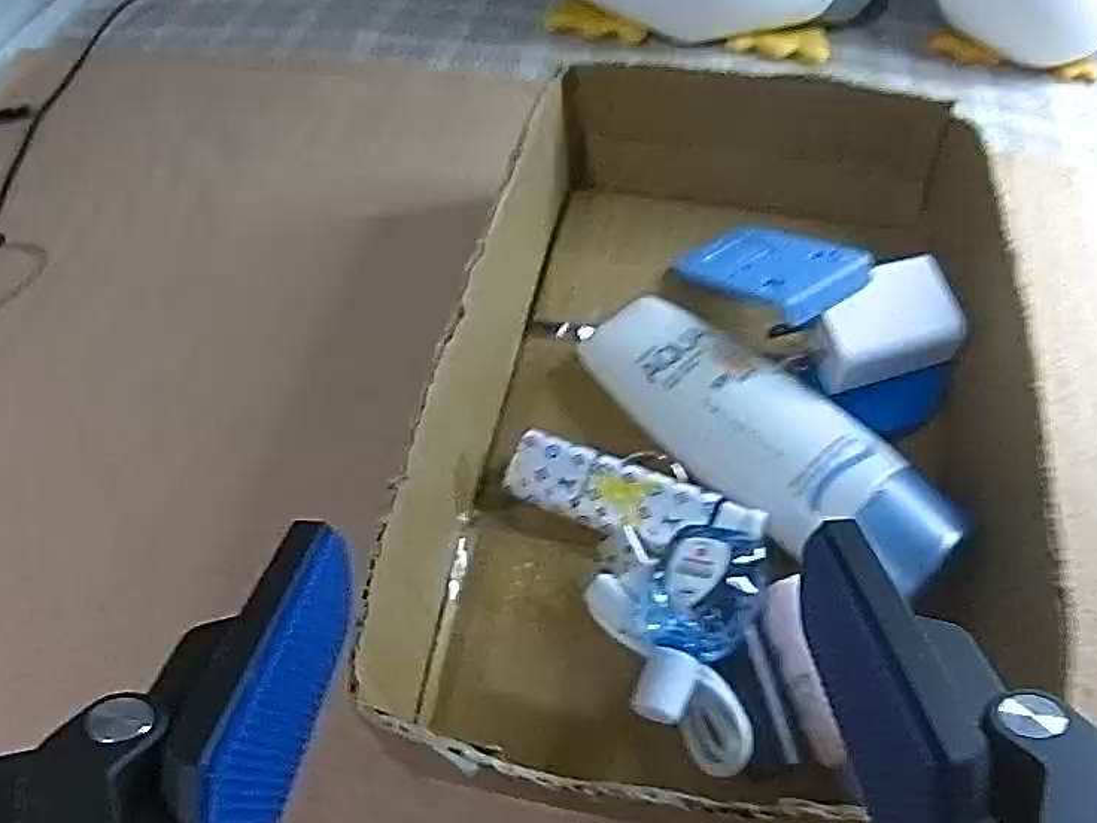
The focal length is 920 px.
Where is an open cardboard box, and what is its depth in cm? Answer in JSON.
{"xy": [1012, 358], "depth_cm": 25.6}
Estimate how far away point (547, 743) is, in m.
0.232
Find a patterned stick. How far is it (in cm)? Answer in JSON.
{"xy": [580, 480], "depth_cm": 27.4}
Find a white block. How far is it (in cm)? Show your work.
Position in the image: (893, 316)
Endpoints: (870, 278), (900, 376)
Apparent span = sqrt((900 - 870)^2 + (376 - 278)^2) = 102 px
Actual span ≈ 3.4 cm
Distance = focal length * actual span / apparent span = 920 * 3.4 / 102 = 30.7 cm
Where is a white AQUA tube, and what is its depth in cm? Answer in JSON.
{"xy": [744, 413], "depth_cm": 27.5}
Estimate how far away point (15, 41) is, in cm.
50.4
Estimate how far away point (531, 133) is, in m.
0.321
